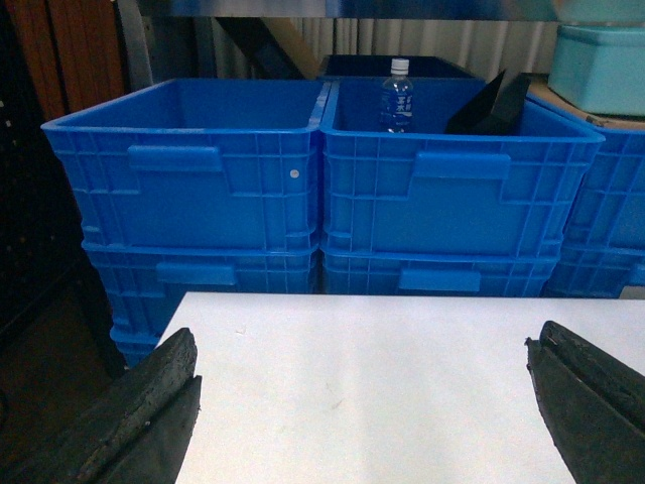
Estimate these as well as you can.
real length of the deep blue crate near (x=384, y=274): 30 centimetres
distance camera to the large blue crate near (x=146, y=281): 55 centimetres
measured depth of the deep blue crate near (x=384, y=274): 54 centimetres
